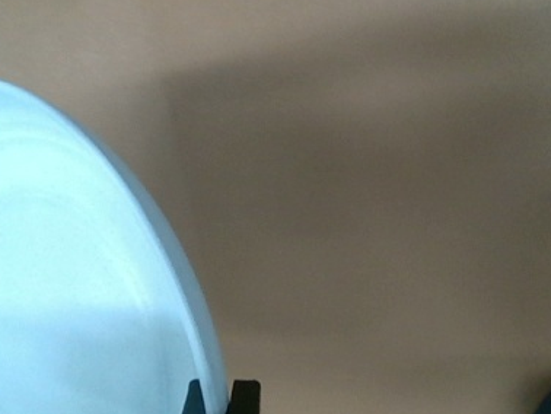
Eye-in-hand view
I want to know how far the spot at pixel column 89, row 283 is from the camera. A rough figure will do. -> 8 inches
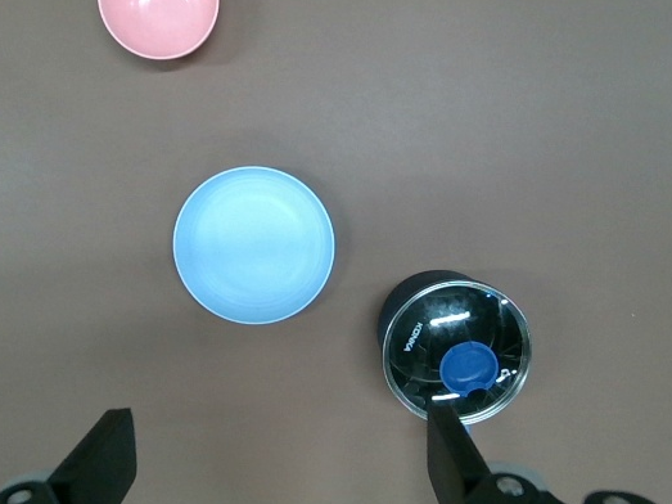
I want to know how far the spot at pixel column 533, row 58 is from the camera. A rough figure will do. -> 24 inches
